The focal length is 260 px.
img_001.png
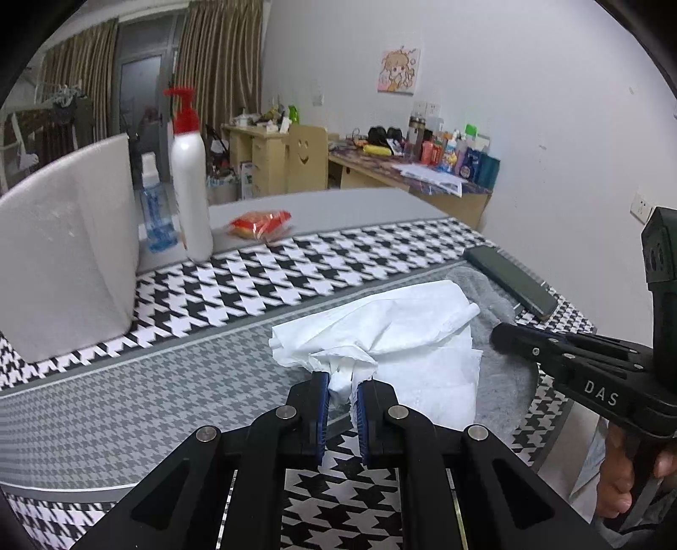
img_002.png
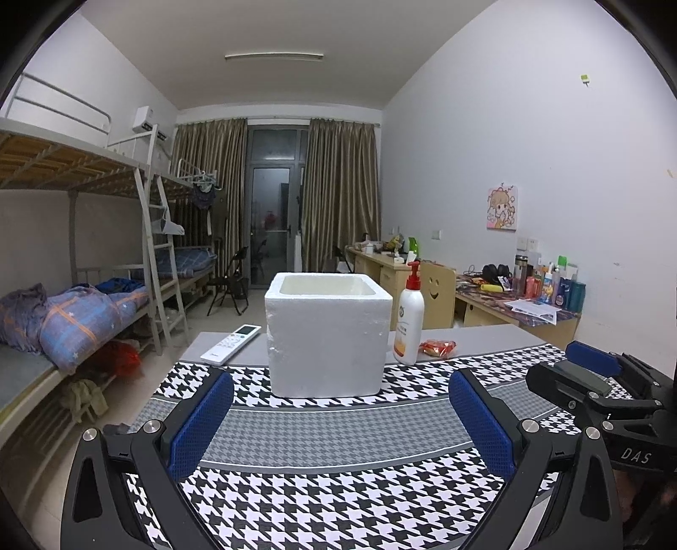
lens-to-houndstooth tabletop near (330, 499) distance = 20.0 cm.
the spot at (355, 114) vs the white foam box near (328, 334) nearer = The white foam box near (328, 334).
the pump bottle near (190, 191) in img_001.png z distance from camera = 21.6 cm.
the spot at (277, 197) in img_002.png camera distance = 376.3 cm.
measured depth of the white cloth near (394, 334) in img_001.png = 12.6 cm.
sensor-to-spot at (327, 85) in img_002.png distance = 281.5 cm.
